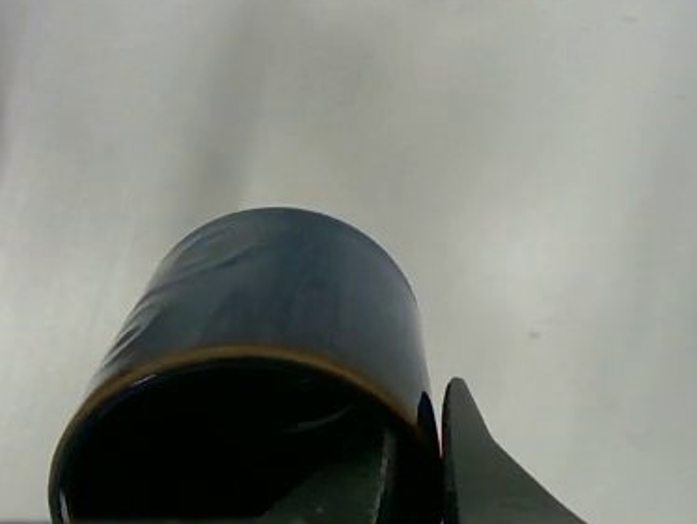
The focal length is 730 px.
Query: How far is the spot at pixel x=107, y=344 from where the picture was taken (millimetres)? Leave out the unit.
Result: 255
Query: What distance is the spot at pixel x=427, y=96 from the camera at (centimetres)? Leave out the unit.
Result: 27.4
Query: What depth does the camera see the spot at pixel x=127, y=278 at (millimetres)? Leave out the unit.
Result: 253
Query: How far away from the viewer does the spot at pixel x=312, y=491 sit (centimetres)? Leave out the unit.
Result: 9.0
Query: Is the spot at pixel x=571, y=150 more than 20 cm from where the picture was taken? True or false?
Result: True.
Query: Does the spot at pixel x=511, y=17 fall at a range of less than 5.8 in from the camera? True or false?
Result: False.
